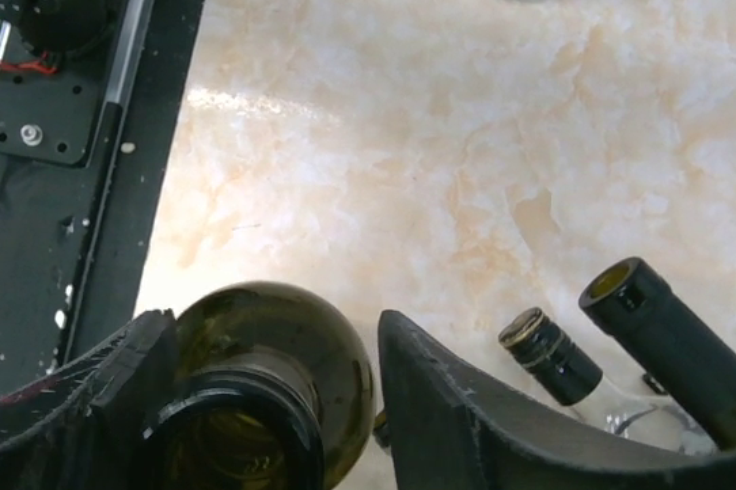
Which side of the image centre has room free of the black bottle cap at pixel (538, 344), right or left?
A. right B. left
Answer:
B
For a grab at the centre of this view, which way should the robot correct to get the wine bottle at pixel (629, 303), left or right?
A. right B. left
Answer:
A
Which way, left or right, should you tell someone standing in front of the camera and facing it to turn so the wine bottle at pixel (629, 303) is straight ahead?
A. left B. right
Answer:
A
